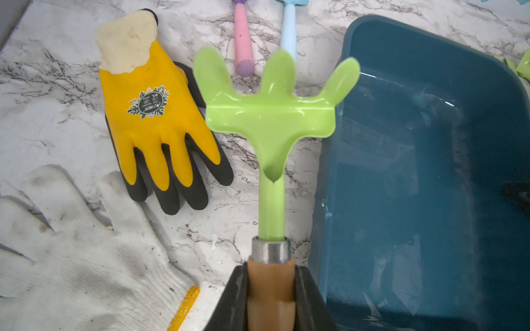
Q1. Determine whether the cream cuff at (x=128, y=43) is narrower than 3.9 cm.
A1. Nope.

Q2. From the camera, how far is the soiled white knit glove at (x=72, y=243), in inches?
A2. Roughly 6.9 in.

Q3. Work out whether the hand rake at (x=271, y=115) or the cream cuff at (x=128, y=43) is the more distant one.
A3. The cream cuff.

